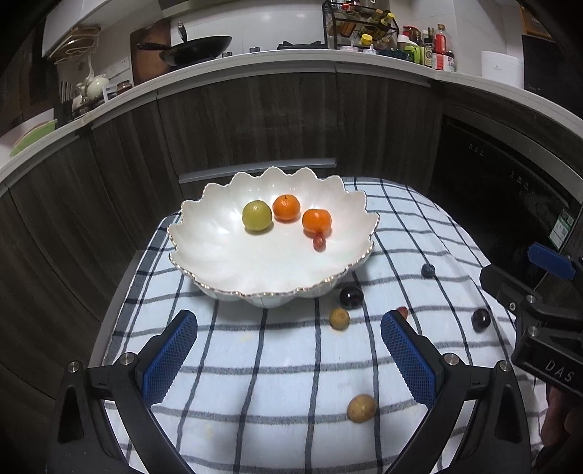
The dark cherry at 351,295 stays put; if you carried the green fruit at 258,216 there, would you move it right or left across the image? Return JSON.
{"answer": "right"}
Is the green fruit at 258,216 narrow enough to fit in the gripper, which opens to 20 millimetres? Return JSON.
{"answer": false}
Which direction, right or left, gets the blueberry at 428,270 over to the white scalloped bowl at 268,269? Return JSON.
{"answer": "left"}
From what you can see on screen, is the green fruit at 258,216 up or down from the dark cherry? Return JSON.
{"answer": "up"}
